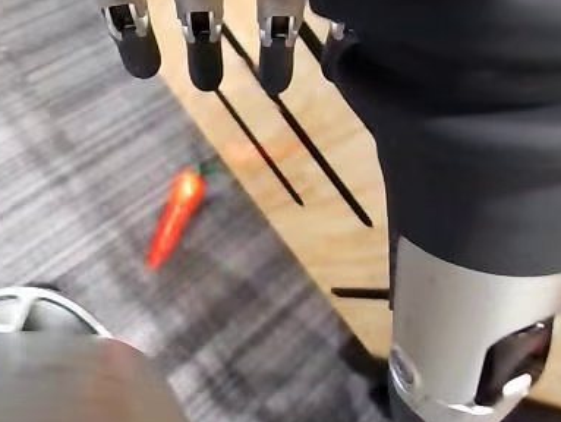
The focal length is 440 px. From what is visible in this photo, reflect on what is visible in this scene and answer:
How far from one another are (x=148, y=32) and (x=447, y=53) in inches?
5.12

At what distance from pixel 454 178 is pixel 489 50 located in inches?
0.77

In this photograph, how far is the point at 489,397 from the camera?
0.09 metres

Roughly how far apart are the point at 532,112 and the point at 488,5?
15 mm

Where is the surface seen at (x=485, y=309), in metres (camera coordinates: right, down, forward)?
(0.034, 0.016, 0.077)

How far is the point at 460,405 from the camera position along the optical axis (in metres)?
0.10

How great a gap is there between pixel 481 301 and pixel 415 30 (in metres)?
0.05

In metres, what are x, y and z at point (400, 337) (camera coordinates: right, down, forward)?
(0.025, 0.027, 0.098)

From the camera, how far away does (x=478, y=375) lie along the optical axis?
0.09m

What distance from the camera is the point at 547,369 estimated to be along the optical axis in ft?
0.98

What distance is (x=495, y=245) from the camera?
6.7 cm

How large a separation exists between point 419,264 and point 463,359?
0.02m

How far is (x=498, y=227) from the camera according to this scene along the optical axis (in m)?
0.07

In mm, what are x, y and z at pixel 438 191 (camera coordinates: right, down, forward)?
(23, -3, 67)

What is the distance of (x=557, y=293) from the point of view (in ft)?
0.25

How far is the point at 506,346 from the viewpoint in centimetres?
8.3

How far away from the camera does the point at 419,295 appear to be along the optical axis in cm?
8.3

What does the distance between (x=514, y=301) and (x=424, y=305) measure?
1.5cm
